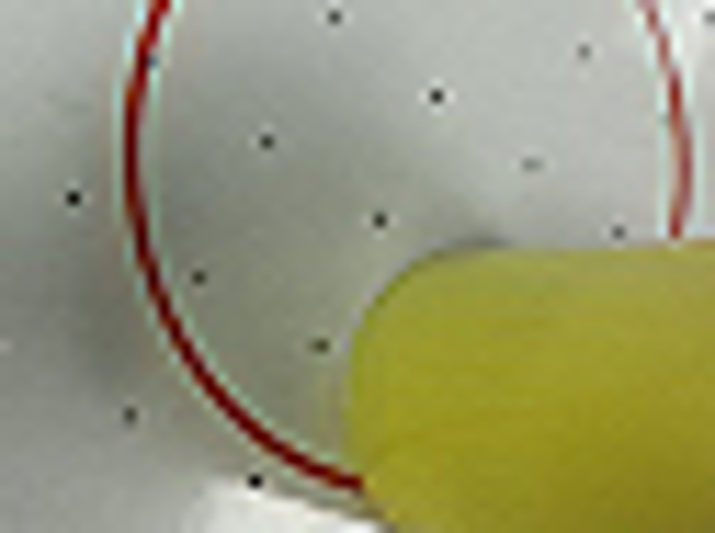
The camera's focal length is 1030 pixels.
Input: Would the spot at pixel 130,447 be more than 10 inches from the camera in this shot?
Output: nope
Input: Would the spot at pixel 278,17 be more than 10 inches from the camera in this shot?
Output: nope
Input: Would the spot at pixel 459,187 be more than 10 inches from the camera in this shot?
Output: nope
